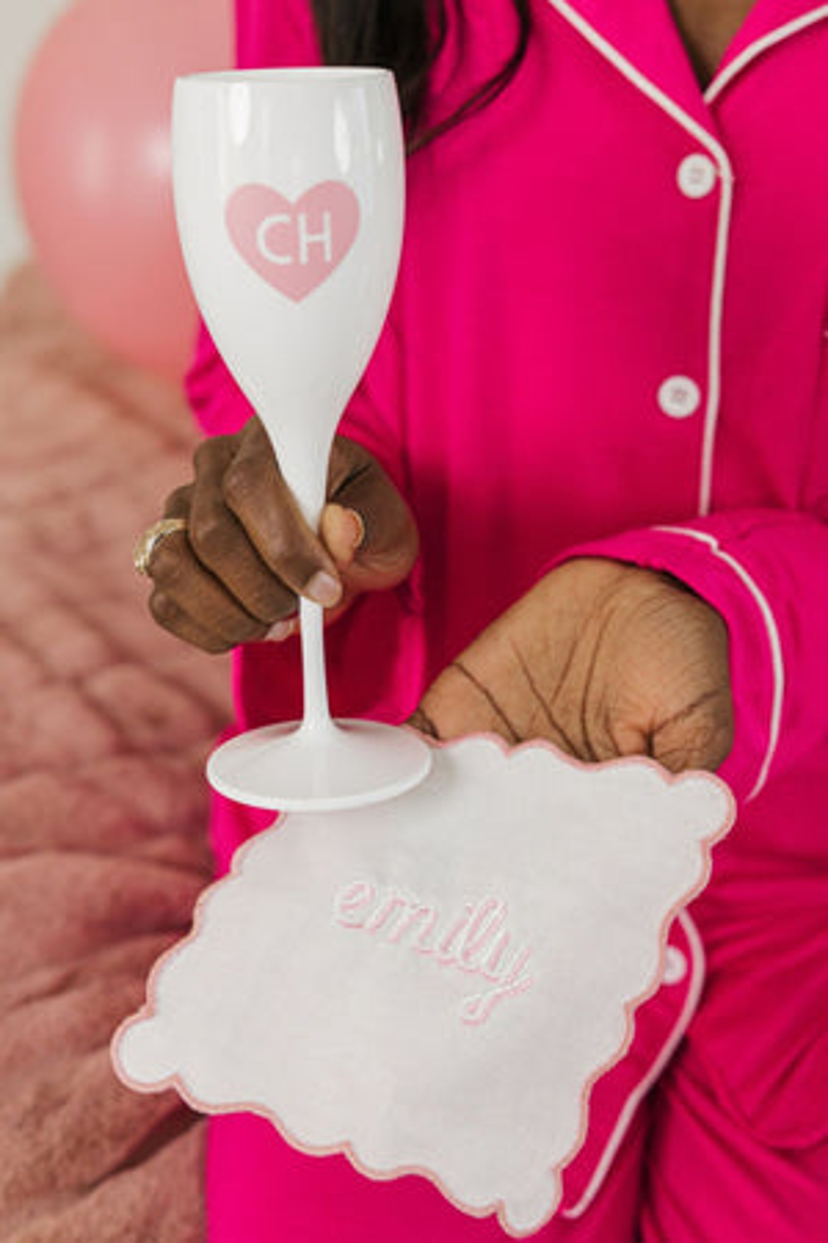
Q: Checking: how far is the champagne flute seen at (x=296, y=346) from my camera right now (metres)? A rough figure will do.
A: About 0.70 metres from the camera.
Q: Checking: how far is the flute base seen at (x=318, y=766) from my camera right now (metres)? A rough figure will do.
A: 0.72 metres.
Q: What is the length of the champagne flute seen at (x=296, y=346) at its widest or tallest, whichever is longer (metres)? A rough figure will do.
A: About 0.22 metres, I think.
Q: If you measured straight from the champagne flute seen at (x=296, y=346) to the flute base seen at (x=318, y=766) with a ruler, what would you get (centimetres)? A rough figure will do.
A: Best guess: 13 centimetres.
